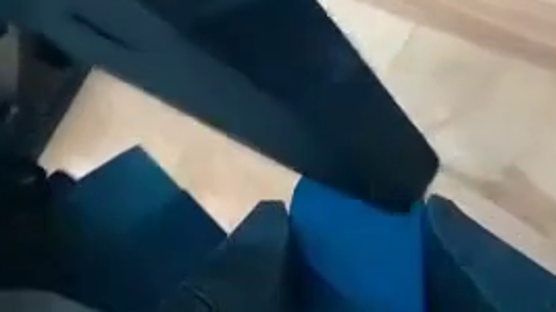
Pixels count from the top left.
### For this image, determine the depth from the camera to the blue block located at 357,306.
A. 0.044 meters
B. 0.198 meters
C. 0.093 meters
C

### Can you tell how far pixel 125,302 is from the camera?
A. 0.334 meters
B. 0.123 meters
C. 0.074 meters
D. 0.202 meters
B

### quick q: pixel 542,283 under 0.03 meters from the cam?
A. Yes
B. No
B

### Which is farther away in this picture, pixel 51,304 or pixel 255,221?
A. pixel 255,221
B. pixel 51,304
B

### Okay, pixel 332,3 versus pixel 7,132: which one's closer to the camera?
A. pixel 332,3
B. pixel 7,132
B

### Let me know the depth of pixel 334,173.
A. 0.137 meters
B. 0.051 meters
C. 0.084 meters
C

